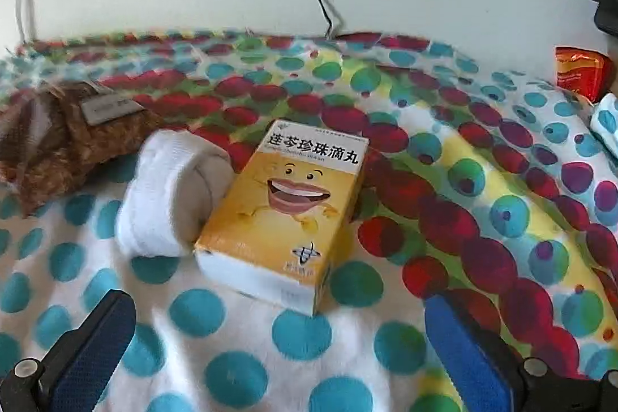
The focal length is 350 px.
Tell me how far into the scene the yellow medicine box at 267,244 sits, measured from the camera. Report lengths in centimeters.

Maybe 13.0 cm.

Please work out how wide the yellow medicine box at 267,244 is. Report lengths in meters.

I'd say 0.050 m.

